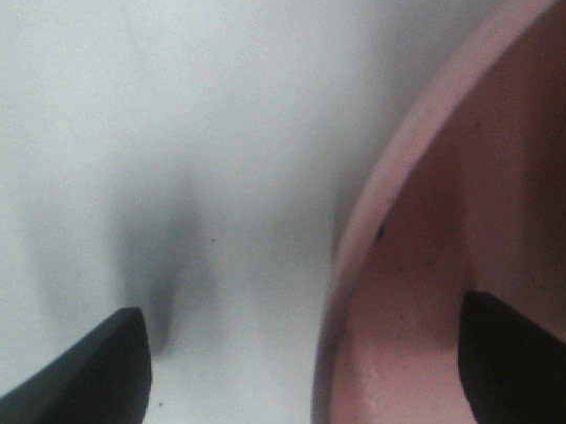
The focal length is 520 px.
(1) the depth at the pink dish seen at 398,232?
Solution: From where the picture was taken, the pink dish seen at 398,232 is about 4.6 inches away.
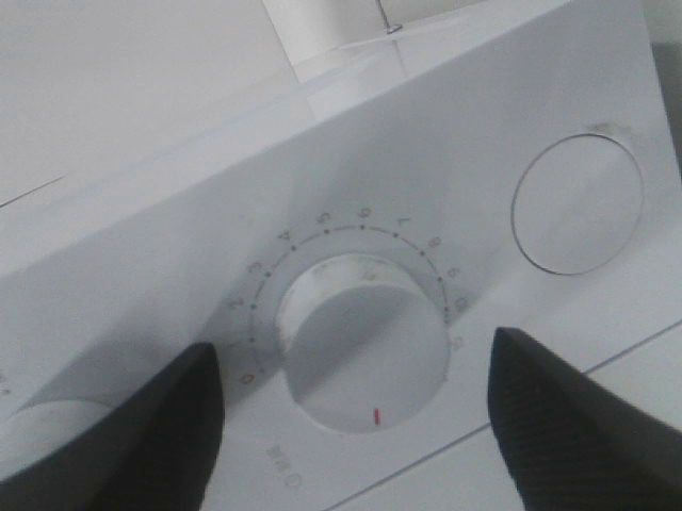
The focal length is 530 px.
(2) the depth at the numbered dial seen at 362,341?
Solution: From where the picture was taken, the numbered dial seen at 362,341 is about 4.4 inches away.
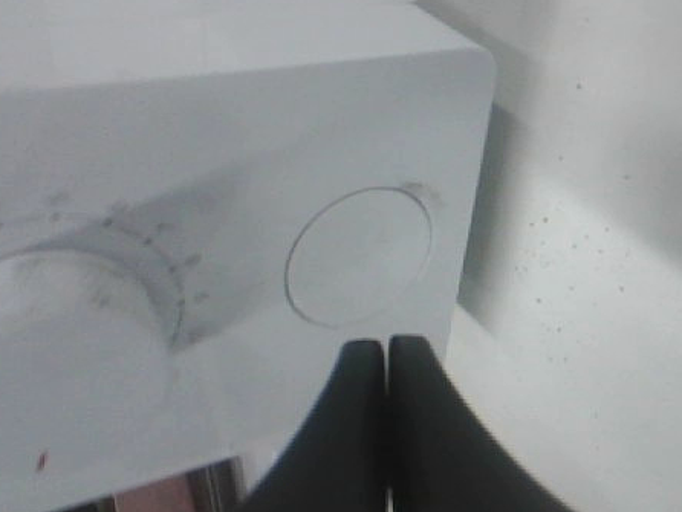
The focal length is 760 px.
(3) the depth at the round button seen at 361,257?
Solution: From where the picture was taken, the round button seen at 361,257 is about 6.4 inches away.
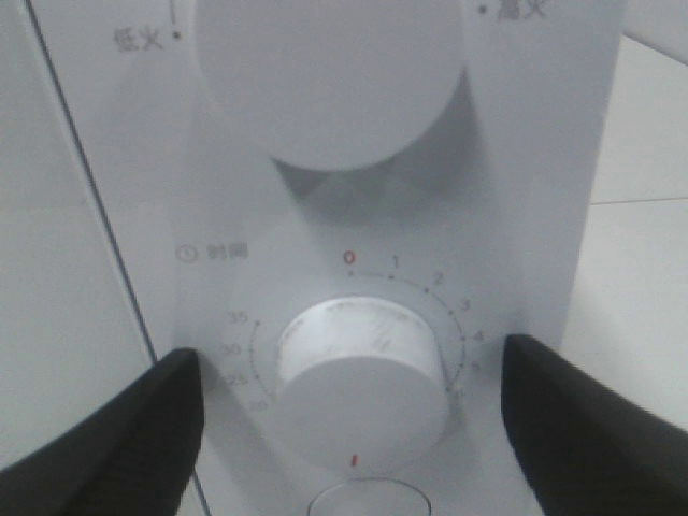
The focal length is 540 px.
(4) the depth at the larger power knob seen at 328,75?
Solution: From where the picture was taken, the larger power knob seen at 328,75 is about 2.9 inches away.
